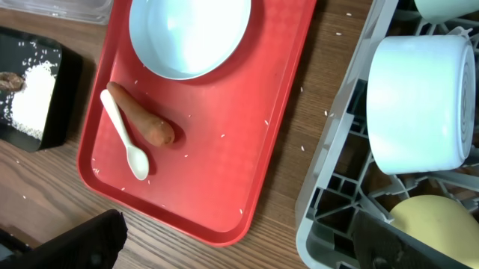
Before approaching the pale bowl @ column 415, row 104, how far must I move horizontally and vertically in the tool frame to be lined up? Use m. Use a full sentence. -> To line the gripper up with the pale bowl @ column 415, row 104 in its own frame, it should move 0.117m to the right and 0.023m up.
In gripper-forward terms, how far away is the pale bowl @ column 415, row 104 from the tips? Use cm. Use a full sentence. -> The pale bowl @ column 415, row 104 lies ahead of the gripper tips, along the gripper axis, by 8.1cm.
